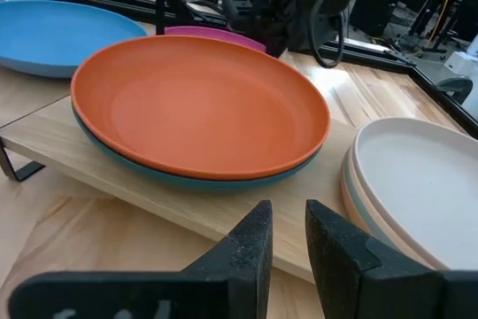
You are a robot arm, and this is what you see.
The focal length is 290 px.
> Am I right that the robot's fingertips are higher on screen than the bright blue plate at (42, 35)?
no
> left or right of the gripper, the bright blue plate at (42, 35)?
left
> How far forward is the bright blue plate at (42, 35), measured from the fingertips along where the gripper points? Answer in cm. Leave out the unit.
31.0
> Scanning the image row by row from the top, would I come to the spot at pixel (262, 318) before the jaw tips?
no
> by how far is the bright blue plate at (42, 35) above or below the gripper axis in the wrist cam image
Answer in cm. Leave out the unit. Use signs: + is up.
7.8
